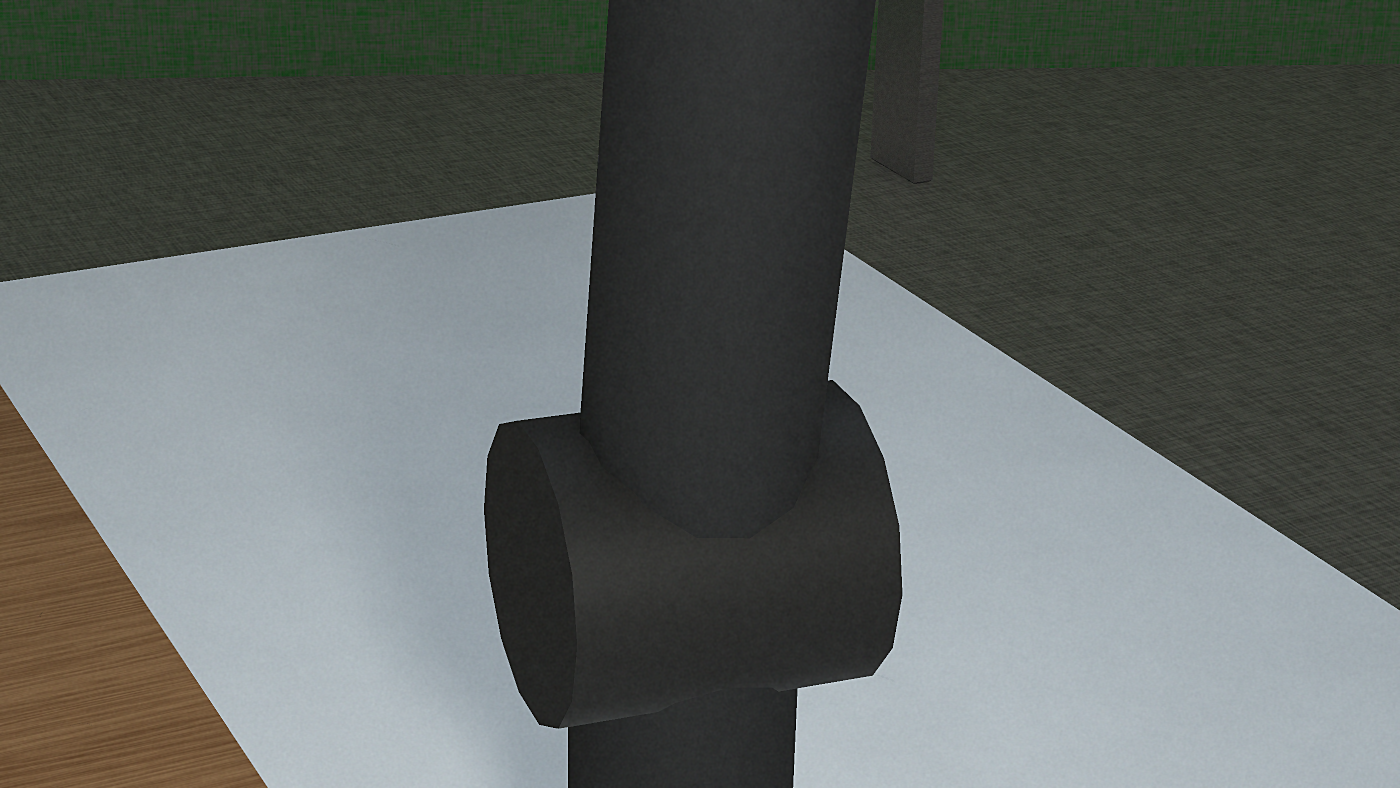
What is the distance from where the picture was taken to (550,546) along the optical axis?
1.800ft

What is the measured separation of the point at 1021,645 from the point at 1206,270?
289.8cm

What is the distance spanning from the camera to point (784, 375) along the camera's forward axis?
1.744 ft

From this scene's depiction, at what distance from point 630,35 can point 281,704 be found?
0.320m

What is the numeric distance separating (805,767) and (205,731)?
0.537 feet

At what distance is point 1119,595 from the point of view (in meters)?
0.831

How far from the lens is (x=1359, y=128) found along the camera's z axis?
4203 mm

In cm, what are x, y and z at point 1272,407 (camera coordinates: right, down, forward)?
(67.5, 1.6, 322.4)

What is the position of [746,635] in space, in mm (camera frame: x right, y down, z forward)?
(9, 49, 554)

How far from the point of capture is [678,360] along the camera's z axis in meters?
0.525

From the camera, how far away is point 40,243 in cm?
361.8

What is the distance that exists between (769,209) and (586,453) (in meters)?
0.072

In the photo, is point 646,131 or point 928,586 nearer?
point 646,131

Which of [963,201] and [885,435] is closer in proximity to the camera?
[885,435]

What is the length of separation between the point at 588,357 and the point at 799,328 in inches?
1.76

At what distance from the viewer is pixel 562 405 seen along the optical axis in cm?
95.0

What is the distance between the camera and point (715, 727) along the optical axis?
56.9cm

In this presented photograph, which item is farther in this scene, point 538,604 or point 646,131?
point 538,604

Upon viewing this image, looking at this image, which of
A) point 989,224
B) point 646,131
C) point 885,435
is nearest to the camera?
point 646,131

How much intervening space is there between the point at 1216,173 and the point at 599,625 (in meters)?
3.558

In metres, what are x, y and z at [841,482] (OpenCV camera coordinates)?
(0.029, 0.018, 0.558)

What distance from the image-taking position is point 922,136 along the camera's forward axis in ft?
12.757

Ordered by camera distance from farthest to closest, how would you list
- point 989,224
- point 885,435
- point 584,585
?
point 989,224, point 885,435, point 584,585
